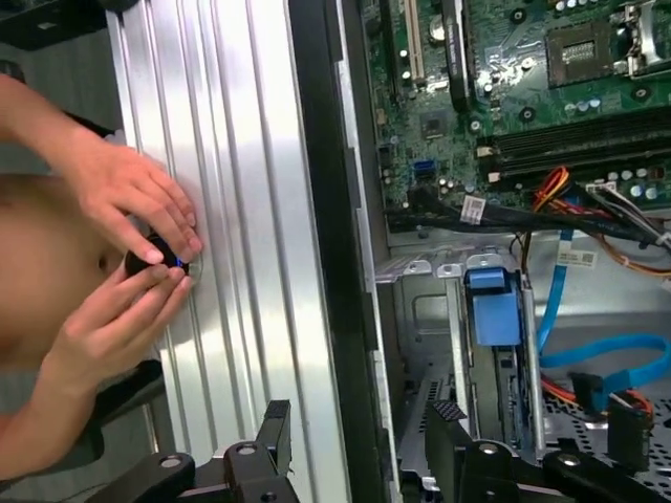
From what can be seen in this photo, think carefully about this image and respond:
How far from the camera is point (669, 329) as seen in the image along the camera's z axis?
1.050ft

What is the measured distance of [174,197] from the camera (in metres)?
0.427

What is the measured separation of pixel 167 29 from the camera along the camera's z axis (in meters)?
0.438

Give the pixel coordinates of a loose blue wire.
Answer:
(635,342)

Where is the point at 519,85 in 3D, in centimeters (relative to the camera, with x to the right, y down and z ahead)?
(14.5, -13.3, 32.0)

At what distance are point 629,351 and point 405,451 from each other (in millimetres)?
211

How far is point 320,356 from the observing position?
42.0 cm

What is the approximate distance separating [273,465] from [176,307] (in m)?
0.352

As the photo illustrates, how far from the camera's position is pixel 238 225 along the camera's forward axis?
17.12 inches

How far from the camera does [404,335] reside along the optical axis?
38.4cm

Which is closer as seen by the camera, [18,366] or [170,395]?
[170,395]

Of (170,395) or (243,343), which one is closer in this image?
(243,343)

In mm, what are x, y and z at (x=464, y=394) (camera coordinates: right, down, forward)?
(71, 75, 224)

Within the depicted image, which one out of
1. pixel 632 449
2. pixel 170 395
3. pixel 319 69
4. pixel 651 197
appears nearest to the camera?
pixel 632 449

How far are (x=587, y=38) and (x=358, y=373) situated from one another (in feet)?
0.961

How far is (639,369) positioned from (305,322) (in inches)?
11.45

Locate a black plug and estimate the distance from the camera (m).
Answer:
[626,424], 0.177 m

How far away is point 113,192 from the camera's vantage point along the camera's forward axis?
16.18 inches

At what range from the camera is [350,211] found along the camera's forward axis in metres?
0.216

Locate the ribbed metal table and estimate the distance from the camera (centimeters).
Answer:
[240,211], 43.4 centimeters
